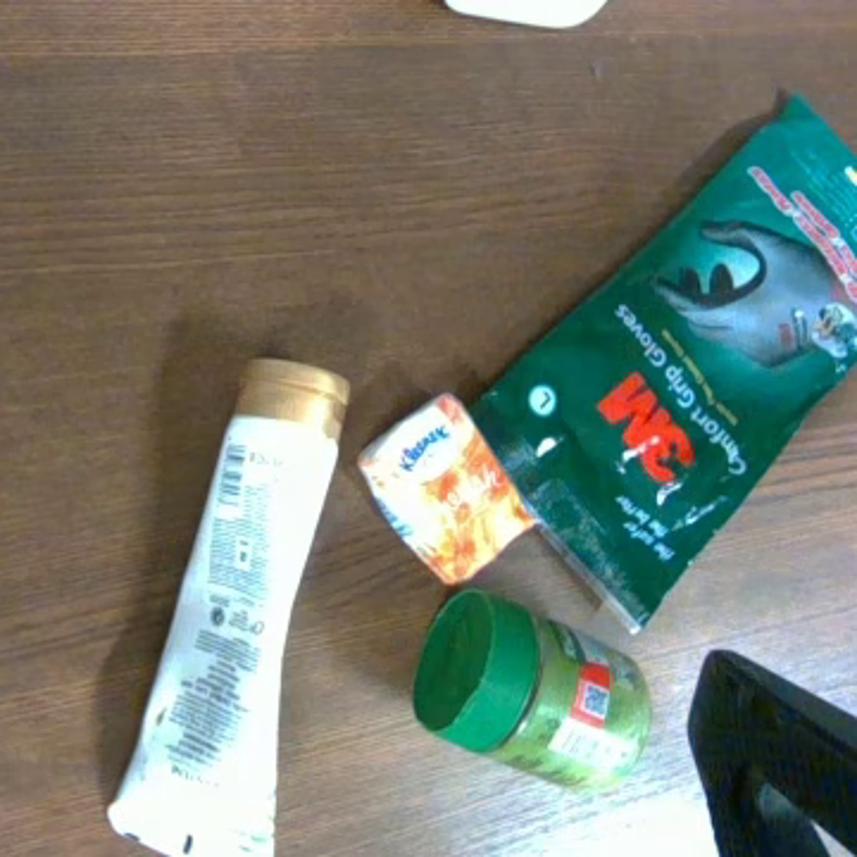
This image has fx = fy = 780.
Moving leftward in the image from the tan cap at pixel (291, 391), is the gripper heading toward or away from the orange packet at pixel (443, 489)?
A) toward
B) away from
B
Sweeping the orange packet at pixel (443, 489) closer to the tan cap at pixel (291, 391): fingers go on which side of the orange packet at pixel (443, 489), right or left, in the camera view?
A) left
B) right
B
